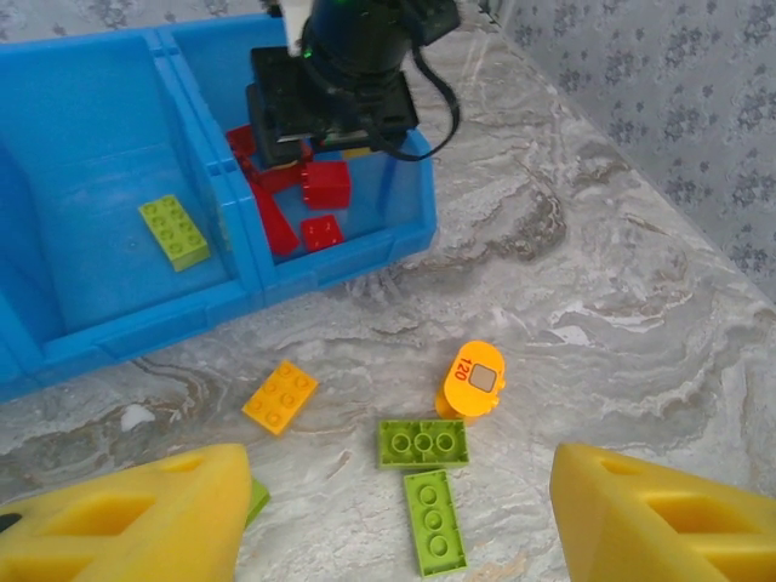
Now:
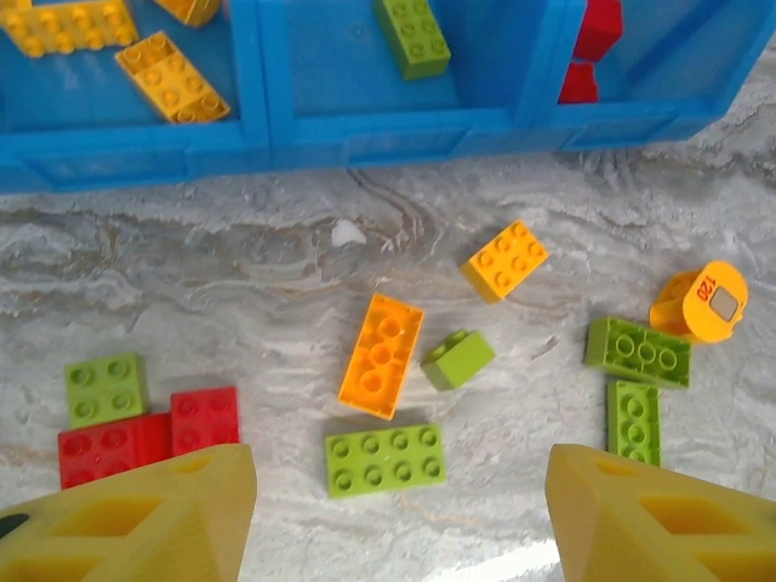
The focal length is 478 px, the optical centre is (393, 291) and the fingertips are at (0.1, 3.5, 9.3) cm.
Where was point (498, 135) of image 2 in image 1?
[238, 300]
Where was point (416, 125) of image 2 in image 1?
[158, 316]
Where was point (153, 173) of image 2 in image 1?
out of view
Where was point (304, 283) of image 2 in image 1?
[98, 473]
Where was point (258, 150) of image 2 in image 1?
[18, 380]
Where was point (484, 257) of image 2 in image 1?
[253, 403]
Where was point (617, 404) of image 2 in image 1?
[410, 497]
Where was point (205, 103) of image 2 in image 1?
out of view
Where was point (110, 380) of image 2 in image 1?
out of view
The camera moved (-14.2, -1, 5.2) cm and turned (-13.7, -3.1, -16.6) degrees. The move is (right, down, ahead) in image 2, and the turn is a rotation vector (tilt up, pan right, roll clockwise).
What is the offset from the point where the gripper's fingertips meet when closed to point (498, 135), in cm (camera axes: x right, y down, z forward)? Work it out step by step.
Match in image 1: (238, 300)
Lens distortion: small
Corrected for the turn = (238, 300) rotated by (13.7, 3.1, 16.6) degrees = (282, 144)
Shift in x = 282 − 498 = -216 px
Pixels from centre = 282 − 393 = -111 px
Depth = (focal length × move right − pixels from centre × move ahead) ÷ shift = (478 × (-14.2) − (-111) × 5.2) ÷ (-216) = (-6787.6 − (-577.2)) ÷ (-216) = -6210.4 ÷ (-216) = 28.8 cm
Right of the camera = (x − centre x) × depth ÷ focal length = (498 − 393) × 28.8 ÷ 478 = 6.3 cm
Down from the camera = (y − centre y) × depth ÷ focal length = (135 − 291) × 28.8 ÷ 478 = -9.4 cm
From the fingertips = (right, down, depth) − fingertips = (6.3, -9.4, 28.8) − (0.1, 3.5, 9.3) = (6.2, -12.9, 19.5) cm
Is that point where the fingertips would close? no
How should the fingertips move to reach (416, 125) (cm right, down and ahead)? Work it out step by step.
Match in image 1: (158, 316)
Lens distortion: small
Corrected for the turn = (158, 316) rotated by (13.7, 3.1, 16.6) degrees = (201, 137)
Shift in x = 201 − 416 = -215 px
Pixels from centre = 201 − 393 = -192 px
Depth = (focal length × move right − pixels from centre × move ahead) ÷ shift = (478 × (-14.2) − (-192) × 5.2) ÷ (-215) = (-6787.6 − (-998.4)) ÷ (-215) = -5789.2 ÷ (-215) = 26.9 cm
Right of the camera = (x − centre x) × depth ÷ focal length = (416 − 393) × 26.9 ÷ 478 = 1.3 cm
Down from the camera = (y − centre y) × depth ÷ focal length = (125 − 291) × 26.9 ÷ 478 = -9.3 cm
From the fingertips = (right, down, depth) − fingertips = (1.3, -9.3, 26.9) − (0.1, 3.5, 9.3) = (1.2, -12.8, 17.6) cm
Is that point where the fingertips would close? no
